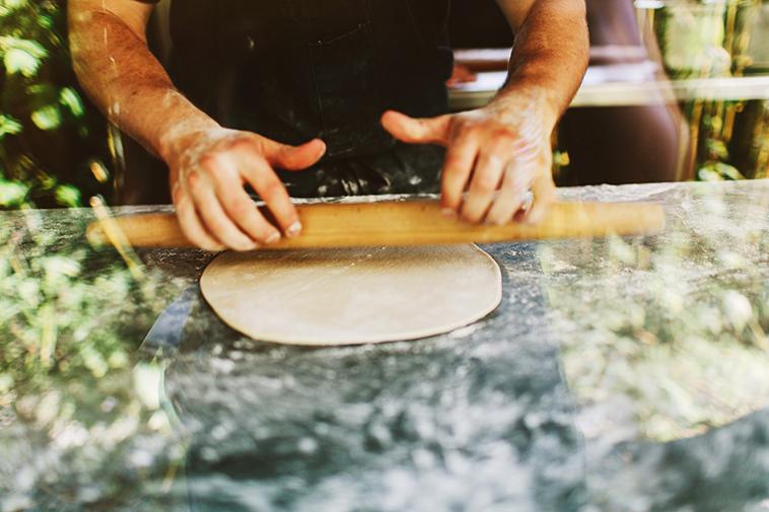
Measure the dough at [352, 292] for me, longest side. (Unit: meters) Roughly 0.251 m at its longest.
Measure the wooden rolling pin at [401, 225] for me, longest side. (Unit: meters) Roughly 0.499 m at its longest.
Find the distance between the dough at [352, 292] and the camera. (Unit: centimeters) Depth: 66.3 cm.
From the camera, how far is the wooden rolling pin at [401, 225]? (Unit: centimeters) Its depth is about 68.1 cm.
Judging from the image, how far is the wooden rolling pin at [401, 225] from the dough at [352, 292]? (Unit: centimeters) I'd say 7.3 cm.
